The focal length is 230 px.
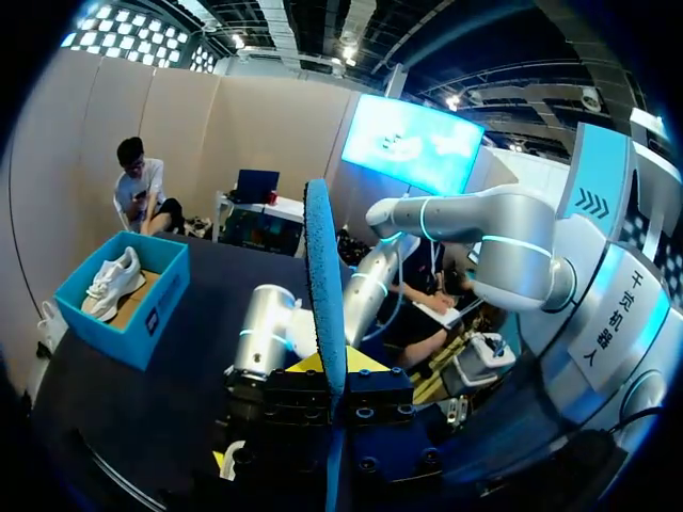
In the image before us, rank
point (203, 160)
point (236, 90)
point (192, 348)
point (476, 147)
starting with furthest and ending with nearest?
point (203, 160) → point (236, 90) → point (476, 147) → point (192, 348)

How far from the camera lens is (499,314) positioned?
2159 millimetres

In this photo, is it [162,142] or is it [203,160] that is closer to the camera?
[162,142]

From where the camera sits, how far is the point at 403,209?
500mm

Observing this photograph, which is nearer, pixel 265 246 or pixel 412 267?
pixel 412 267

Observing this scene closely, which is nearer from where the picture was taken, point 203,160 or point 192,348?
point 192,348

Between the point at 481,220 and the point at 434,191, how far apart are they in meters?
1.358

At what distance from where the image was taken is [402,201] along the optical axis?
51.8 centimetres

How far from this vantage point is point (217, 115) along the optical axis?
5.838 ft

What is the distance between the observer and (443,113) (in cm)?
124.5

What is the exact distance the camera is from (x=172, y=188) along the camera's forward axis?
72.57 inches

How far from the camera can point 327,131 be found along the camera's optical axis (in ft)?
6.253

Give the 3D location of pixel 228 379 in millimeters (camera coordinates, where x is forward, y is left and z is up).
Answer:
(339, 204, -218)

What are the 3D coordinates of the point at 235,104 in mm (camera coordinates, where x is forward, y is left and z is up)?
(1747, 1088, 1642)

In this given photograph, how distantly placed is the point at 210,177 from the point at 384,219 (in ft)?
7.525

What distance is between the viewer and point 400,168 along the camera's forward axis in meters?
1.584

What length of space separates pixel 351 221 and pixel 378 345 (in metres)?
1.591

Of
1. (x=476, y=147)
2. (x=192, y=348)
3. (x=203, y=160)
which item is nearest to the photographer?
(x=192, y=348)

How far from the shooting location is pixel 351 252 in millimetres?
1641

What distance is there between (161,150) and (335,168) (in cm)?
183.6

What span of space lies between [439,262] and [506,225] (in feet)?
4.517

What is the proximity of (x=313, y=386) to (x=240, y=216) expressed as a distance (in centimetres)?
184.2

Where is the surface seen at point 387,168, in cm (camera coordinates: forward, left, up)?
(164.2, -38.0, 73.3)
